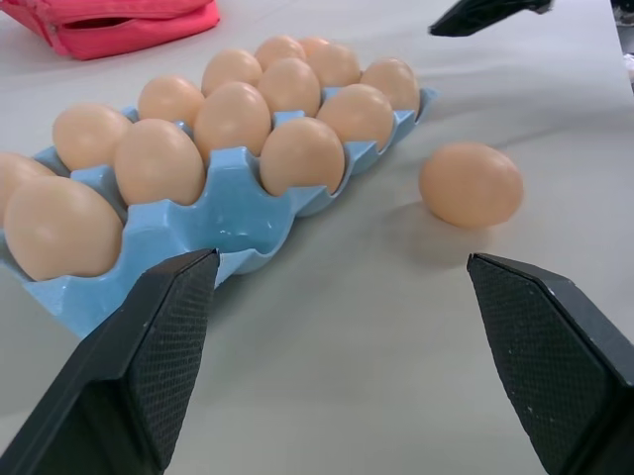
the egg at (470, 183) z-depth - 17 cm.
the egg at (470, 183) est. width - 4 cm.
